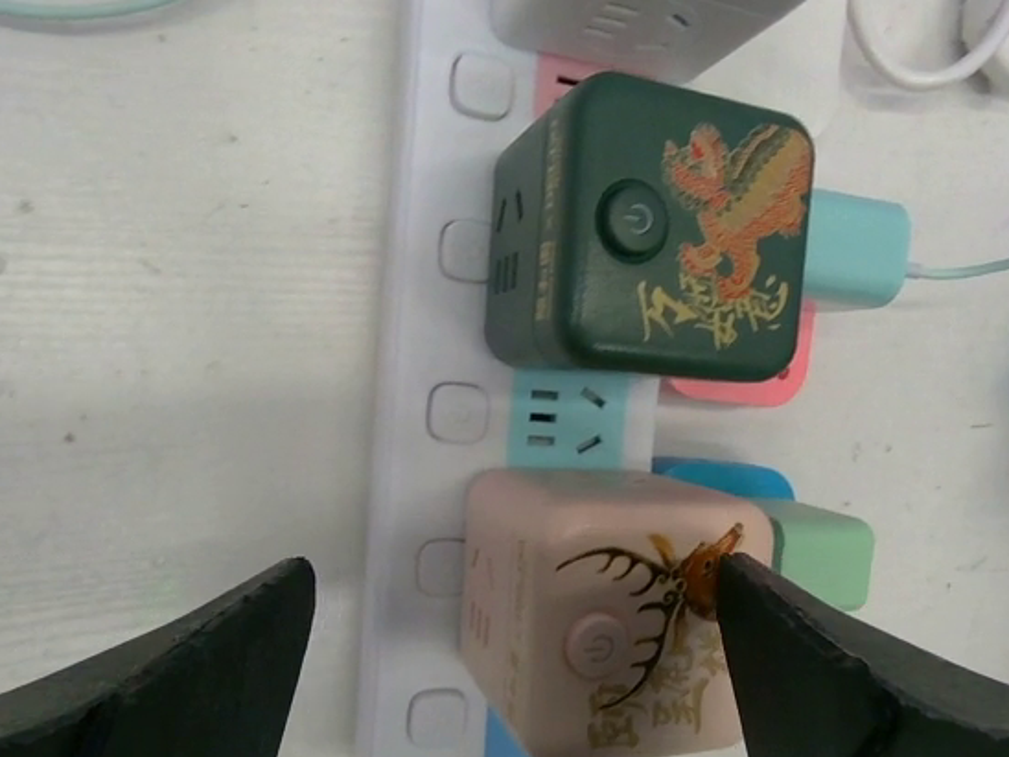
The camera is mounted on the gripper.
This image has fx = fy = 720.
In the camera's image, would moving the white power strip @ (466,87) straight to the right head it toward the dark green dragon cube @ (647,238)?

yes

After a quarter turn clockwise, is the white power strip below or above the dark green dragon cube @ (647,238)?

above

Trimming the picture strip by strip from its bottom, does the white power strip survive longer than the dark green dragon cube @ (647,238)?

yes

